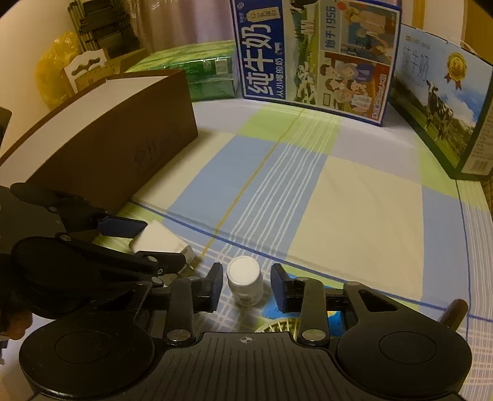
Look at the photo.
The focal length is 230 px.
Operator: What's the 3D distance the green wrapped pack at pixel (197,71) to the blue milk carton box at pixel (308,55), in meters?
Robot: Straight line: 0.216 m.
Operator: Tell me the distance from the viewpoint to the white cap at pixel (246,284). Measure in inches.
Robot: Looks like 6.1 in.
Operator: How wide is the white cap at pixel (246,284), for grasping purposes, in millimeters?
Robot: I'd estimate 26 mm.
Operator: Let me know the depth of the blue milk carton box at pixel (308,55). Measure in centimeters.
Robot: I'd say 31.0 cm.
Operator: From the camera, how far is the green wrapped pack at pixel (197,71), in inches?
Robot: I'd estimate 15.3 in.
